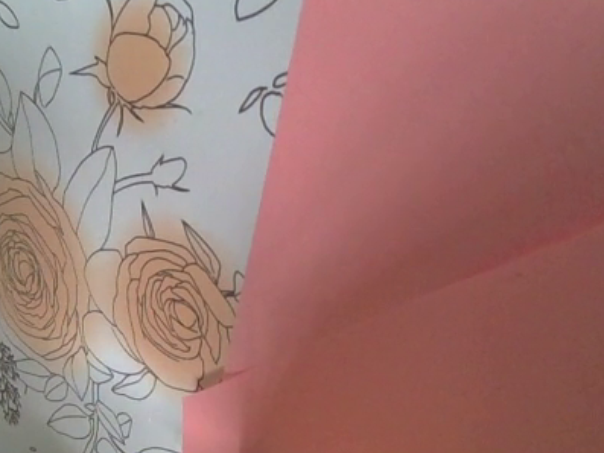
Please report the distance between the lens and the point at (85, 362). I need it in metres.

0.110

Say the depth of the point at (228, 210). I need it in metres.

0.081

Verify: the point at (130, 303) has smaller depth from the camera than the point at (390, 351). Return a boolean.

false

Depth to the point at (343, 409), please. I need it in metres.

0.076

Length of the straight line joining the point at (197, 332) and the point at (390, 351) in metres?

0.033

